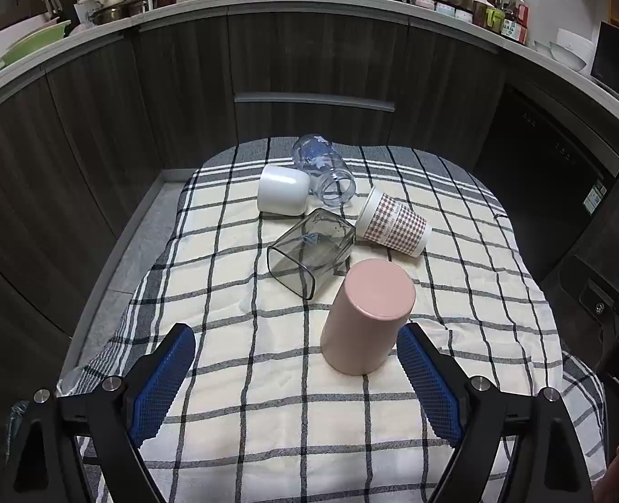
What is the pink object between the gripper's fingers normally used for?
It is a cup, normally used for holding drinks.

From this vantage point, how far off is the spot at 268,47?
75.6cm

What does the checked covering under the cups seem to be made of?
Woven fabric

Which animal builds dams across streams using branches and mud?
The beaver

Please verify whether the lens is less than 10cm from the checked cloth at 254,397. (yes/no)
no

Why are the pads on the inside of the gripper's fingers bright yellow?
They aren't yellow; the pads are blue.

